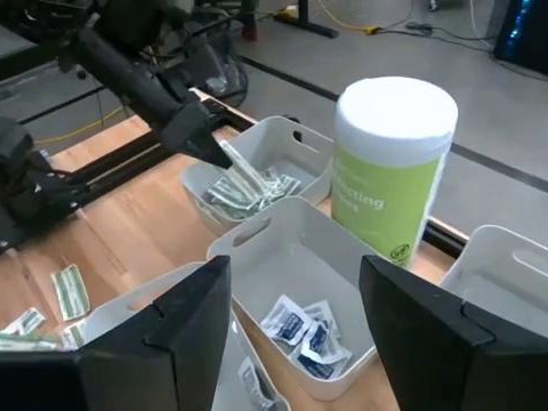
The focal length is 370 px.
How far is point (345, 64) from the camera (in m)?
2.62
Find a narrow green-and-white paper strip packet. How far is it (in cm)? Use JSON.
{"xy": [67, 280], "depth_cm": 49.2}
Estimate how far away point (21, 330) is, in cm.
44.4
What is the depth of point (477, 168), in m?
1.75
